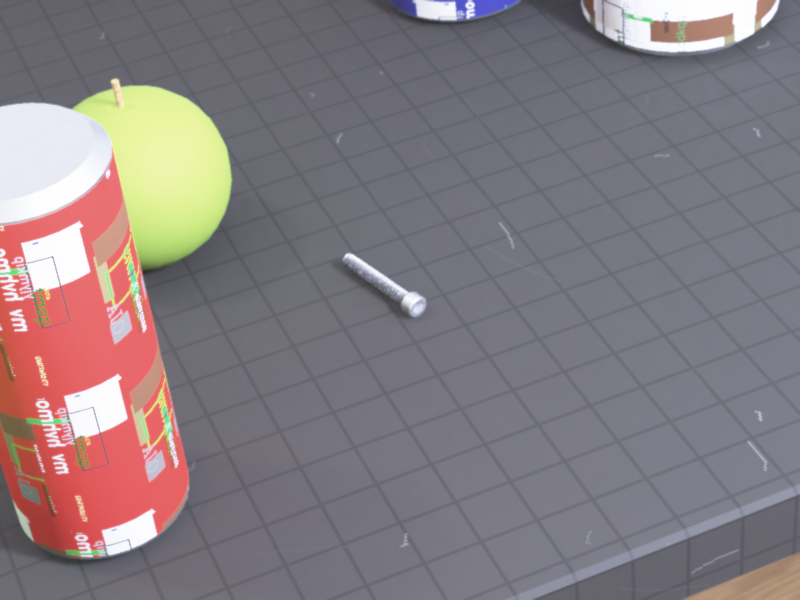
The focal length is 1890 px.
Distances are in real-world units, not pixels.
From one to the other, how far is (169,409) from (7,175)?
9.9 centimetres

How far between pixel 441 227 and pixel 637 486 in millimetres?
147

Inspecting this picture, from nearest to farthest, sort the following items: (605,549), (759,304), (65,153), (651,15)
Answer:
1. (65,153)
2. (605,549)
3. (759,304)
4. (651,15)

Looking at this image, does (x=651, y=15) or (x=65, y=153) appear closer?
(x=65, y=153)

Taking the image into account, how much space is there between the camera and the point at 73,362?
0.52 metres

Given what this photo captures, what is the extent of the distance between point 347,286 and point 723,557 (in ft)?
0.55

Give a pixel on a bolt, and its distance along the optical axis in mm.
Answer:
[388, 287], 647 mm

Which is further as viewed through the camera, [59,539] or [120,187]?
[59,539]

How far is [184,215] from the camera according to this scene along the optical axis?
645mm

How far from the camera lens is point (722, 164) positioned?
27.25 inches

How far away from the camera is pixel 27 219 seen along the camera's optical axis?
48.4cm

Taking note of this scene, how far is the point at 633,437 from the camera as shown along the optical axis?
1.927 feet

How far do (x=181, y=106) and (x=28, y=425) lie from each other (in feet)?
0.53

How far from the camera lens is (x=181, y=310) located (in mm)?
657

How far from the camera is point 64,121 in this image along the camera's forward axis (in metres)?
0.51

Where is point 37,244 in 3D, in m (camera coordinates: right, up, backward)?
(-0.094, 0.014, -0.490)

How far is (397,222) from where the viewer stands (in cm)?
68.4

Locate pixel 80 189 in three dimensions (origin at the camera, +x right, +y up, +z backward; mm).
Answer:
(-83, 29, -490)
